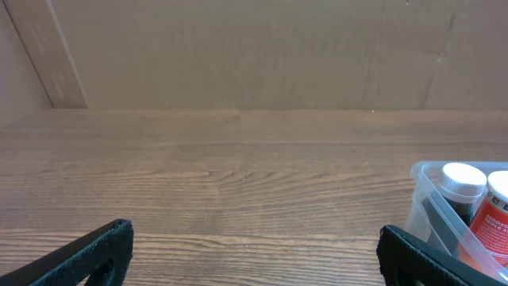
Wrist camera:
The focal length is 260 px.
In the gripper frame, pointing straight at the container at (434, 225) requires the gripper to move down.
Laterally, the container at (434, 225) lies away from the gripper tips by 14.9 centimetres to the right.
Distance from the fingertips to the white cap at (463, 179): 19.8 centimetres.
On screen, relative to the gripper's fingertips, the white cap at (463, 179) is higher.
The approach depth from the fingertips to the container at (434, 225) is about 9.0 centimetres.
